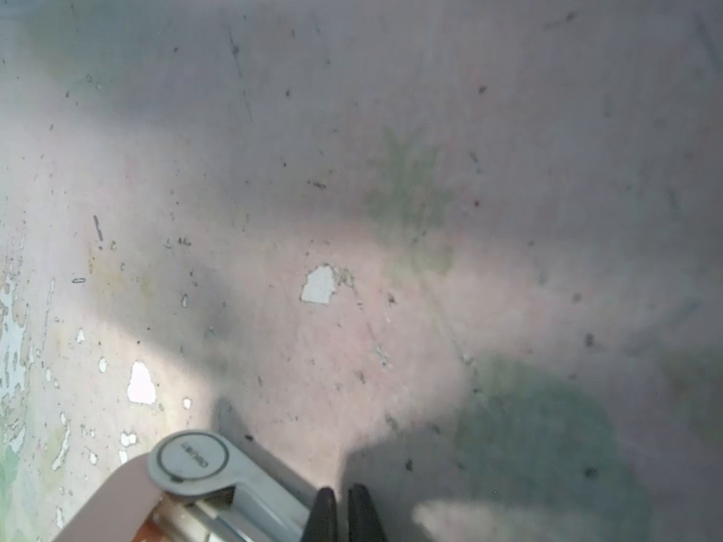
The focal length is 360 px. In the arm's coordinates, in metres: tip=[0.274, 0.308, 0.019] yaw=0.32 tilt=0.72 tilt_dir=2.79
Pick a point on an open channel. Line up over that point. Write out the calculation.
Open channel: at (249, 519)
Where the gripper would land: (346, 495)
Gap right in the picture ≈ -0.022 m
Gap up in the picture ≈ -0.005 m
Picture right, in the arm's axes = (cos(yaw), sin(yaw)) = (cos(0.32), sin(0.32)) = (0.949, 0.315)
Picture up, in the arm's axes = (-sin(yaw), cos(yaw)) = (-0.315, 0.949)
Move = gap right × picture right + gap up × picture up = -0.022 × (0.949, 0.315) + (-0.005) × (-0.315, 0.949) = (-0.019, -0.012) m
New position = tip + move = (0.274, 0.308) + (-0.019, -0.012) = (0.255, 0.296) m
Length of the move = √((-0.019)² + (-0.012)²) = 0.022 m
Already lined up (within 0.02 m)? 0.022 ≥ 0.02, so no
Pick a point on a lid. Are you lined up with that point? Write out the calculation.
Lid: at (105, 524)
Where the gripper would land: (346, 495)
Gap right in the picture ≈ -0.041 m
Gap up in the picture ≈ 0.001 m
Picture right, in the arm's axes = (cos(yaw), sin(yaw)) = (cos(0.32), sin(0.32)) = (0.949, 0.315)
Picture up, in the arm's axes = (-sin(yaw), cos(yaw)) = (-0.315, 0.949)
Move = gap right × picture right + gap up × picture up = -0.041 × (0.949, 0.315) + 0.001 × (-0.315, 0.949) = (-0.039, -0.012) m
New position = tip + move = (0.274, 0.308) + (-0.039, -0.012) = (0.235, 0.296) m
Length of the move = √((-0.039)² + (-0.012)²) = 0.041 m
Lined up (within 0.02 m)? 0.041 ≥ 0.02, so no
